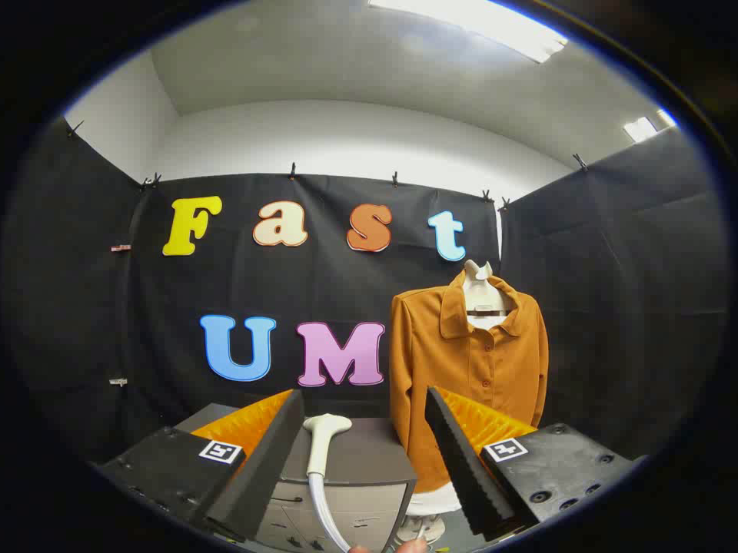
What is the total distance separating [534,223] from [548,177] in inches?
49.72

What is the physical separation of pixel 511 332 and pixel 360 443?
44.6 centimetres

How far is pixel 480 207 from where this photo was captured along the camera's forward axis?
131.5 cm

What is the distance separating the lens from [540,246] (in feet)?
3.337

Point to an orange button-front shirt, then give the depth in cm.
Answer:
(468, 369), 46.4 cm

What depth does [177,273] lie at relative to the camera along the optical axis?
0.833m

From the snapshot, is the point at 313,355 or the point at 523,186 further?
the point at 523,186

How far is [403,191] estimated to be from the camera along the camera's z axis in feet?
3.914

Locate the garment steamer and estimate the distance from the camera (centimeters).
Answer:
(323, 442), 41.0 centimeters

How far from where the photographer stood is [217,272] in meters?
0.887

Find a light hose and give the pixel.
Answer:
[324, 514]

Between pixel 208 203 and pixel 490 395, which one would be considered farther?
pixel 208 203

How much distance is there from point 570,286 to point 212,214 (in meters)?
1.558

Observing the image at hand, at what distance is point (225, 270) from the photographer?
0.898 meters

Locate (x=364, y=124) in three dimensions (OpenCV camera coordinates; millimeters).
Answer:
(-22, -1102, 1304)

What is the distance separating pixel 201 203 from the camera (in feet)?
2.992

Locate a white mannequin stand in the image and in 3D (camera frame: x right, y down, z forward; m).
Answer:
(482,296), at (0.258, 0.049, 0.530)

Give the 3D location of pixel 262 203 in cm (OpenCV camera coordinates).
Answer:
(-46.7, -37.6, 99.9)

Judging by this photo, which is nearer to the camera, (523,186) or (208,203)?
(208,203)

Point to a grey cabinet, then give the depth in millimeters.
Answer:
(370, 469), 338 millimeters

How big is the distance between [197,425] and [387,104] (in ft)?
7.358

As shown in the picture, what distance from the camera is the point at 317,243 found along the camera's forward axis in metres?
1.033
